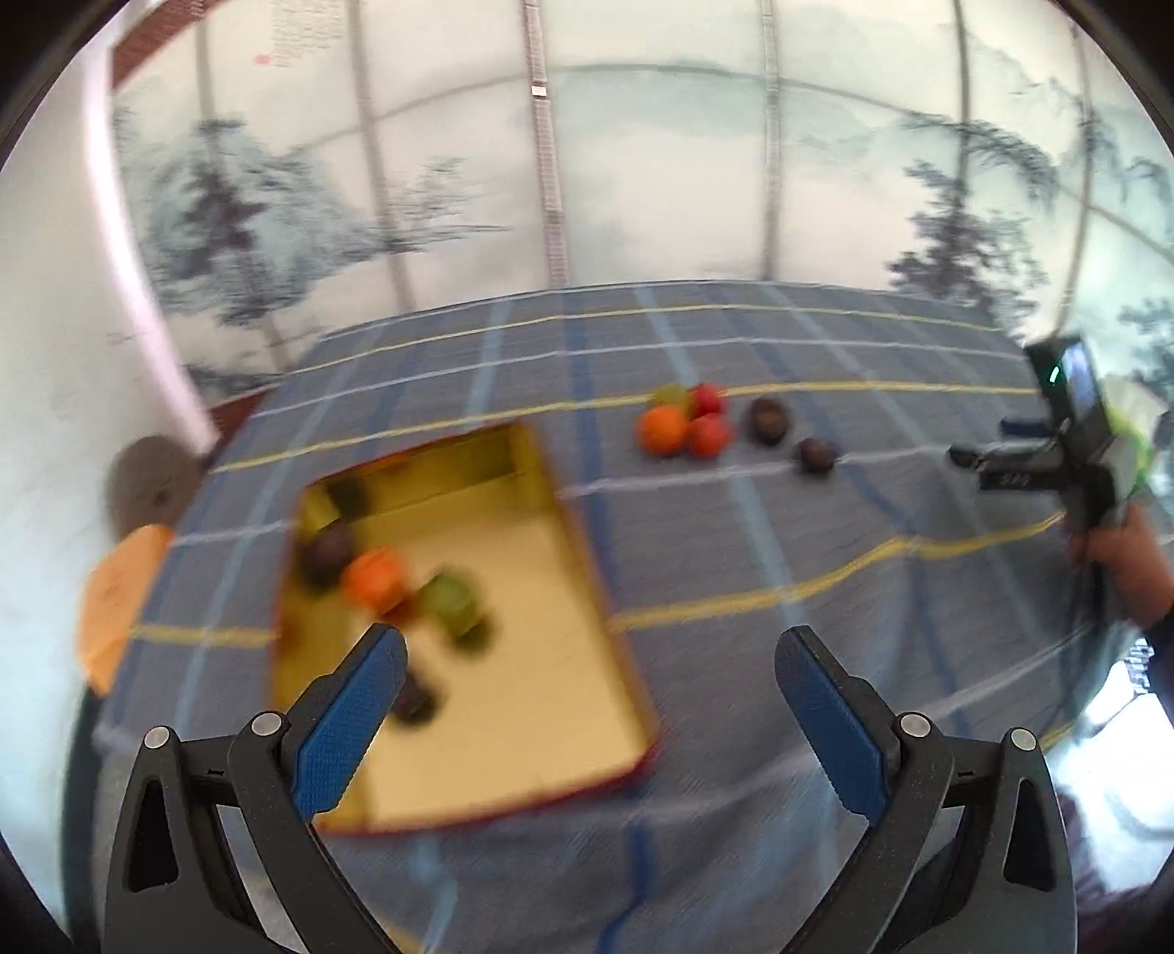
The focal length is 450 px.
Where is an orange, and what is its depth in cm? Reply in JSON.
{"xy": [662, 428], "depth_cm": 32.7}
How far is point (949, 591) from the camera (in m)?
0.229
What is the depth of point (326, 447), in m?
0.400
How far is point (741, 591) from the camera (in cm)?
25.4
